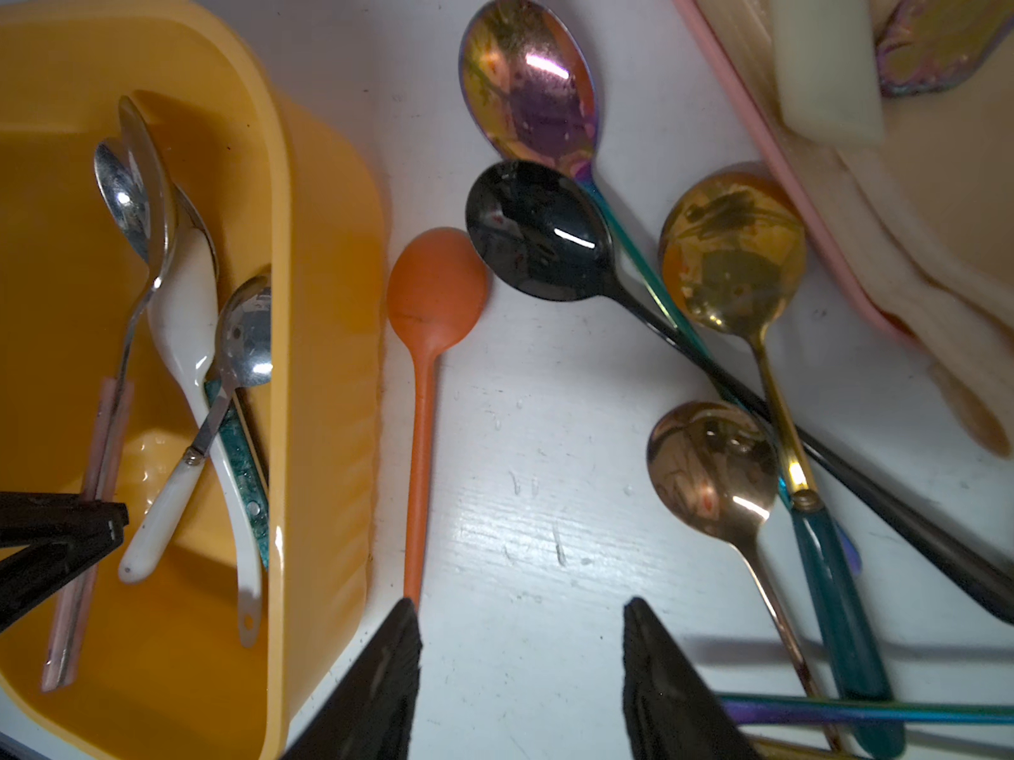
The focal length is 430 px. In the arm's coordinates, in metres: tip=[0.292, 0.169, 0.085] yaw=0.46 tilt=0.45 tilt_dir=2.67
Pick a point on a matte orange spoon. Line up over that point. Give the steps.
Matte orange spoon: pixel (433, 284)
Going straight down, the gripper lands at: (567, 497)
Error right in the picture ~ -0.049 m
Error up in the picture ~ 0.075 m
Picture right, in the arm's axes = (cos(yaw), sin(yaw)) = (cos(0.46), sin(0.46)) = (0.896, 0.444)
Picture up, in the arm's axes = (-sin(yaw), cos(yaw)) = (-0.444, 0.896)
Move = error right * picture right + error up * picture up = -0.049 * (0.896, 0.444) + 0.075 * (-0.444, 0.896) = (-0.077, 0.045) m
Target = tip + move = (0.292, 0.169) + (-0.077, 0.045) = (0.215, 0.214) m
Length of the move = sqrt((-0.077)**2 + 0.045**2) = 0.089 m
Lined up before moving (within 0.02 m)? 0.089 >= 0.02, so no
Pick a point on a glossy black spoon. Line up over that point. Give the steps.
Glossy black spoon: pixel (532, 230)
Going straight down, the gripper lands at: (567, 497)
Error right in the picture ~ -0.008 m
Error up in the picture ~ 0.089 m
Picture right, in the arm's axes = (cos(yaw), sin(yaw)) = (cos(0.46), sin(0.46)) = (0.896, 0.444)
Picture up, in the arm's axes = (-sin(yaw), cos(yaw)) = (-0.444, 0.896)
Move = error right * picture right + error up * picture up = -0.008 * (0.896, 0.444) + 0.089 * (-0.444, 0.896) = (-0.047, 0.076) m
Target = tip + move = (0.292, 0.169) + (-0.047, 0.076) = (0.245, 0.245) m
Length of the move = sqrt((-0.047)**2 + 0.076**2) = 0.089 m
Lined up before moving (within 0.02 m)? 0.089 >= 0.02, so no
